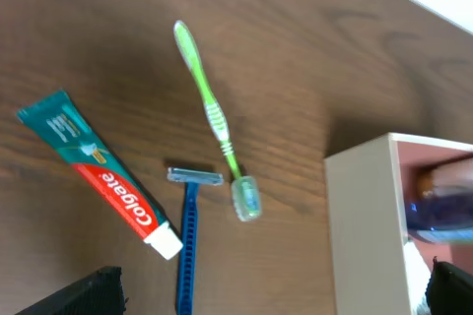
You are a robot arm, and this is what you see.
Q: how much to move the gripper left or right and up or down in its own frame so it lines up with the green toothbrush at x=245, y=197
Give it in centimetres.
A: It's 2.0 centimetres left and 6.7 centimetres down in the gripper's frame.
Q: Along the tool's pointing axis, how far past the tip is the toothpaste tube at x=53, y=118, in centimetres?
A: 14.4 centimetres more.
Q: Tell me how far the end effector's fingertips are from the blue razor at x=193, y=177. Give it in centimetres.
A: About 16.7 centimetres straight-line.
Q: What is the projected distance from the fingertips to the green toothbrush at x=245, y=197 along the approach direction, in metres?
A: About 0.158 metres along the axis.
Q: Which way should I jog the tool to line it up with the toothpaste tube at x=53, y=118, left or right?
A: From what I can see, left.
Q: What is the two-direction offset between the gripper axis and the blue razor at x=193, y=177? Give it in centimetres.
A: Aligning the claw with the blue razor at x=193, y=177 in the end effector's frame takes 5.9 centimetres left and 4.4 centimetres down.
